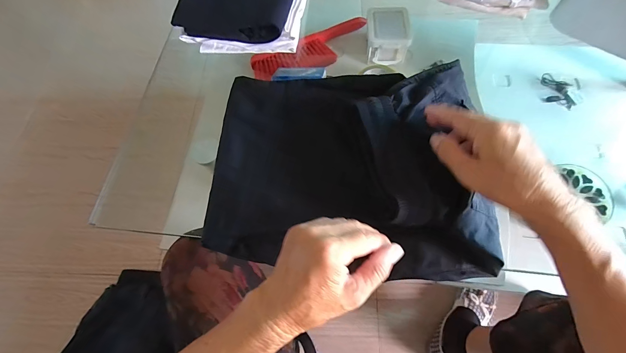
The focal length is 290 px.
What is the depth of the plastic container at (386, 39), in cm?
67.9
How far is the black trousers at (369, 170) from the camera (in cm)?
37.8
